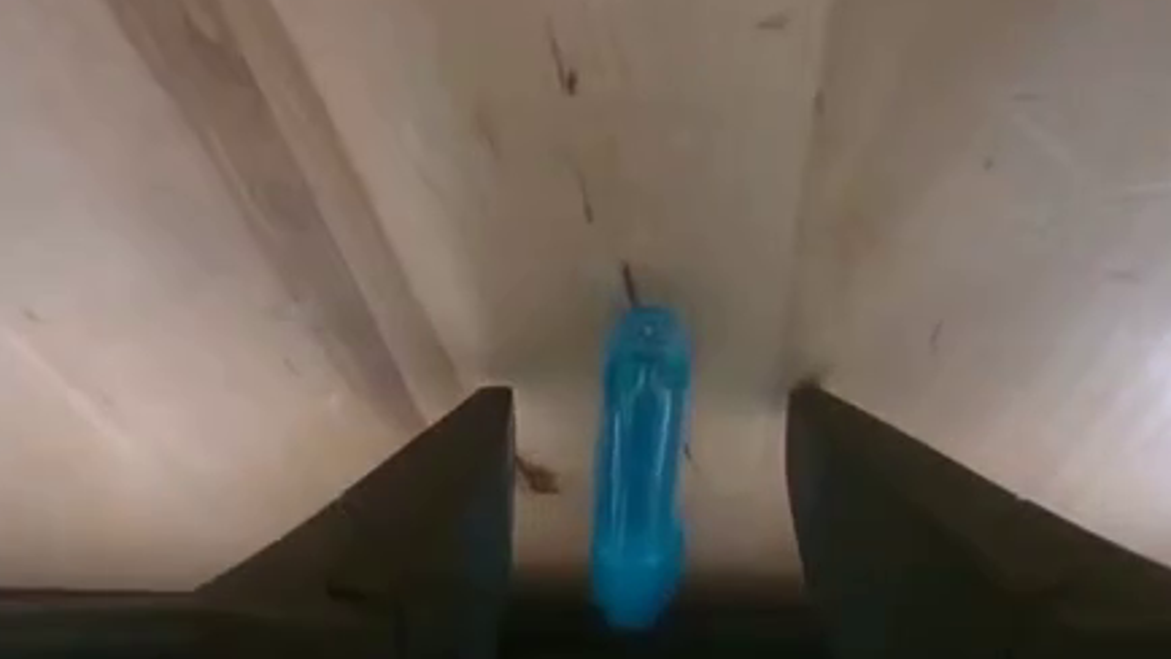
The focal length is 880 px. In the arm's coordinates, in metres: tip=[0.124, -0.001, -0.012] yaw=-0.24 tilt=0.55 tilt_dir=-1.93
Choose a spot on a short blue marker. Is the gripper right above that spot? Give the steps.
Short blue marker: pixel (638, 457)
Where the gripper would land: (661, 424)
Gap right in the image ≈ -0.003 m
Gap up in the image ≈ -0.001 m
Image right, in the arm's axes = (cos(yaw), sin(yaw)) = (cos(-0.24), sin(-0.24)) = (0.971, -0.238)
Image up, in the arm's axes = (-sin(yaw), cos(yaw)) = (0.238, 0.971)
Move = gap right · image right + gap up · image up = -0.003 · (0.971, -0.238) + (-0.001) · (0.238, 0.971) = (-0.003, 0.000) m
Goal = tip + move = (0.124, -0.001) + (-0.003, 0.000) = (0.121, -0.001) m
Distance to move = √((-0.003)² + 0.000²) = 0.003 m
Lined up (within 0.02 m)? 0.003 < 0.02, so yes
